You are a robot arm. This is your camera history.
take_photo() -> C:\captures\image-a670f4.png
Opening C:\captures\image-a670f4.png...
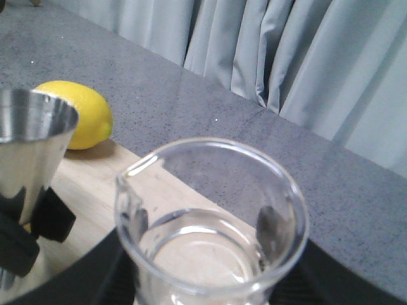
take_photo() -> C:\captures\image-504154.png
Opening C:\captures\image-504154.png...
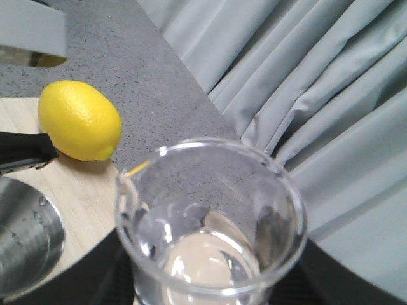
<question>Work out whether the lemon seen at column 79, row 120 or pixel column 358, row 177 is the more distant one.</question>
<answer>Pixel column 358, row 177</answer>
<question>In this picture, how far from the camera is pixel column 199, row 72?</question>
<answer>26.4 inches</answer>
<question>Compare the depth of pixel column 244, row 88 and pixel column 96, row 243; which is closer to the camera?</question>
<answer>Pixel column 96, row 243</answer>
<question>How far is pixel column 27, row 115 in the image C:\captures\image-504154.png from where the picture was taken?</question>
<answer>12.1 inches</answer>
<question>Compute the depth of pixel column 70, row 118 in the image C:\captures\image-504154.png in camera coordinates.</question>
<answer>10.7 inches</answer>
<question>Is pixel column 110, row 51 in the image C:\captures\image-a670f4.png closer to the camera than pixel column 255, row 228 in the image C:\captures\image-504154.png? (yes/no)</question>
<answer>No</answer>
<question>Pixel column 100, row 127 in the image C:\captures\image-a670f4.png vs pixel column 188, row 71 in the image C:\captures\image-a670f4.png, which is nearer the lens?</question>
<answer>Pixel column 100, row 127 in the image C:\captures\image-a670f4.png</answer>
